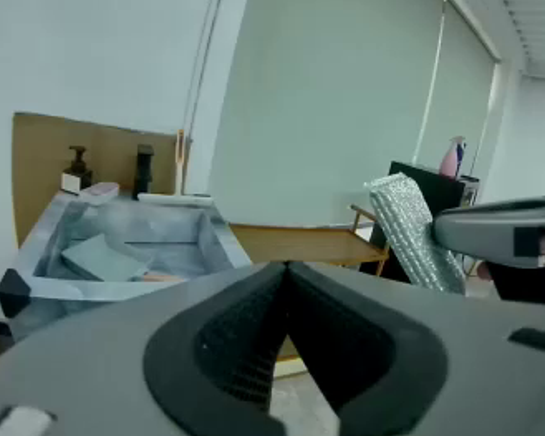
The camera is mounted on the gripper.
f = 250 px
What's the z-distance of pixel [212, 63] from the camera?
738 mm

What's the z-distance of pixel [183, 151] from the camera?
800 mm

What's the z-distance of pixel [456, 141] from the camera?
1021 mm

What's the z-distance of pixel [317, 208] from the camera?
1534 mm

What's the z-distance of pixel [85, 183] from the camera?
657 mm

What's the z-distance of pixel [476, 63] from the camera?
1954 mm

